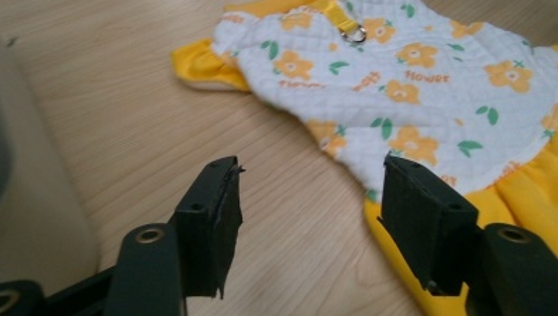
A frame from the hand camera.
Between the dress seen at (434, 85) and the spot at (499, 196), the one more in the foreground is the spot at (499, 196).
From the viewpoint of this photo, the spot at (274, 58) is 0.221 m away.
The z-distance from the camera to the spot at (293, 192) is 0.176 m.
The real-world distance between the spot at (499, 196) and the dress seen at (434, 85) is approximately 0.082 m.
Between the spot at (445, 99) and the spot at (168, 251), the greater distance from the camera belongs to the spot at (445, 99).
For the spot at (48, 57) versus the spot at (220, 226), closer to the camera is the spot at (220, 226).
